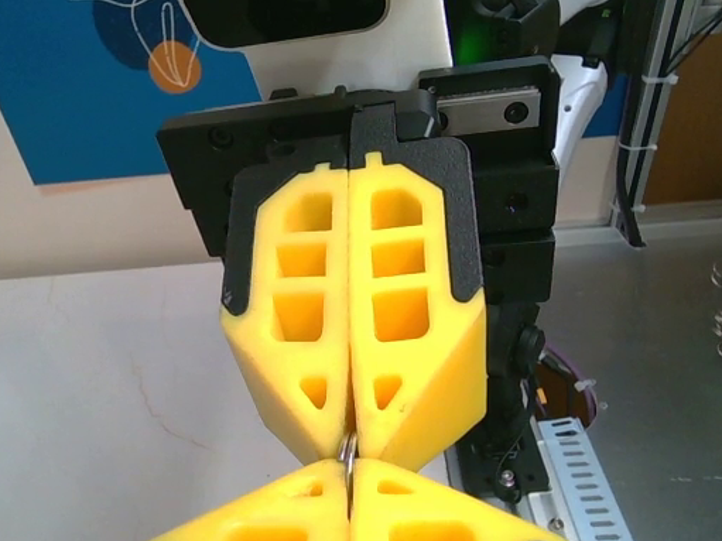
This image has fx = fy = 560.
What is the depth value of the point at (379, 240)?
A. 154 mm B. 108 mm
B.
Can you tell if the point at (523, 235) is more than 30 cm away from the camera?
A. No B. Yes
A.
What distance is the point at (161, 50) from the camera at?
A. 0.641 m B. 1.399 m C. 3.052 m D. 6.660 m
A.
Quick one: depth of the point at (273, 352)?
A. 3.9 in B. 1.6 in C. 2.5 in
A.
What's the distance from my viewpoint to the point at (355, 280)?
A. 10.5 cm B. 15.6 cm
A.
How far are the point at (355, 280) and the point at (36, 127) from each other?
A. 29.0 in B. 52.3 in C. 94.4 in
A.
